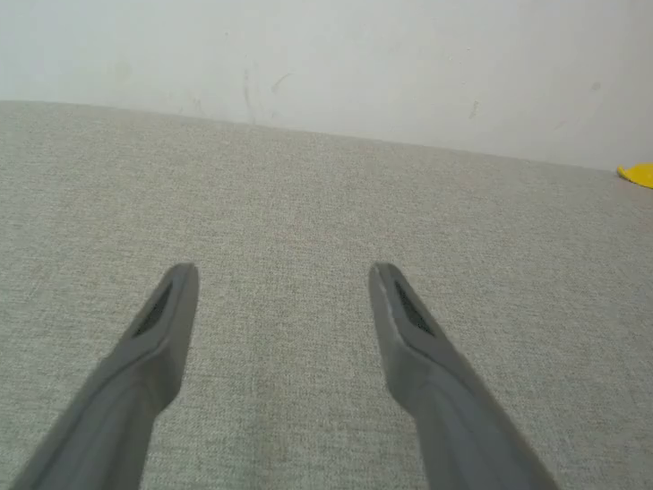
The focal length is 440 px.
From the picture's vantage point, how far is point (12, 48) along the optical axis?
1.516 ft

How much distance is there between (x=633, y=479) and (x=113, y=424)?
185 mm

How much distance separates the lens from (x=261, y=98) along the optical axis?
0.506 metres

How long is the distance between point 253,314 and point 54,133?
0.246 m

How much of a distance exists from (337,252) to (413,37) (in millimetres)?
329

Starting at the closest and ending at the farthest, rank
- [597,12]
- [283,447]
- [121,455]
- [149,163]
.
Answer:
[121,455] → [283,447] → [149,163] → [597,12]

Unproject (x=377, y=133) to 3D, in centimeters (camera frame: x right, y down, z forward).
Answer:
(6.2, -13.4, 53.5)

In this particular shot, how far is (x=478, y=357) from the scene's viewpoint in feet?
0.641

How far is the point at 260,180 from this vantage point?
290mm

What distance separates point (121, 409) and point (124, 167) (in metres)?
0.252

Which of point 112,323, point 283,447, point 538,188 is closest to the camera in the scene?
point 283,447

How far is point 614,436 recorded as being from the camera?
0.179 m

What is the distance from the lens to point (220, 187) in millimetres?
275

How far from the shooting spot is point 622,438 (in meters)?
0.178

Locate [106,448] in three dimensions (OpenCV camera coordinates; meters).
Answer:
(-0.031, 0.028, 0.061)

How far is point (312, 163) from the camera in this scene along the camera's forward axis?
1.060ft

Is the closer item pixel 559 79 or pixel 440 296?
pixel 440 296

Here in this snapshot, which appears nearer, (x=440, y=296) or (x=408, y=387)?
(x=408, y=387)

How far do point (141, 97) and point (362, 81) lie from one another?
10.22 inches

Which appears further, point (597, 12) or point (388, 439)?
point (597, 12)

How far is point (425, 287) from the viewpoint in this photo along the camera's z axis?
225 millimetres

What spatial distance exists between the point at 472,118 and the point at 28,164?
454 millimetres

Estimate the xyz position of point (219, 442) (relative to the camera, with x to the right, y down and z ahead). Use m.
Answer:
(-0.037, 0.068, 0.154)
